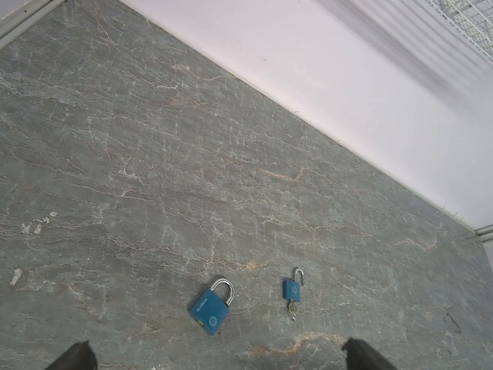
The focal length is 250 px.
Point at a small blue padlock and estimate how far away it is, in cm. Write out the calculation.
Location: (210, 309)
Edge pixels: (202, 293), (227, 314)
Size in the image = √((227 − 202)² + (314 − 293)²) = 33 px
True size ≈ 3.8 cm
Depth = focal length × true size ÷ size in the image = 250 × 3.8 ÷ 33 = 28.8 cm
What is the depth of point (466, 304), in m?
0.55
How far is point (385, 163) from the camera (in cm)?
63.2
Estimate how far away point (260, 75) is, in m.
0.55
